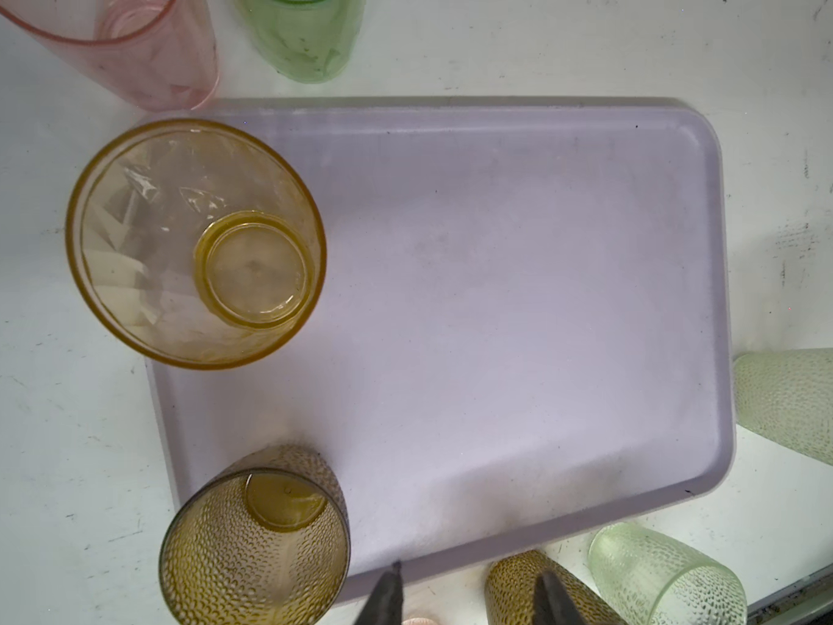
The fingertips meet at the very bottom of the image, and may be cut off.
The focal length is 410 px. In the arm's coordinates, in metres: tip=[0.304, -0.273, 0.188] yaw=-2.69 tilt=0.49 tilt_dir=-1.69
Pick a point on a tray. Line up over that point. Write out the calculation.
Tray: pixel (518, 285)
Going straight down, the gripper lands at: (386, 428)
Gap right in the image ≈ 0.088 m
Gap up in the image ≈ 0.086 m
Image right, in the arm's axes = (cos(yaw), sin(yaw)) = (cos(-2.69), sin(-2.69)) = (-0.900, -0.436)
Image up, in the arm's axes = (-sin(yaw), cos(yaw)) = (0.436, -0.900)
Move = gap right * image right + gap up * image up = 0.088 * (-0.900, -0.436) + 0.086 * (0.436, -0.900) = (-0.042, -0.116) m
Target = tip + move = (0.304, -0.273) + (-0.042, -0.116) = (0.262, -0.389) m
Distance to move = sqrt((-0.042)^2 + (-0.116)^2) = 0.123 m
Lined up to begin with (within 0.02 m)? 0.123 >= 0.02, so no
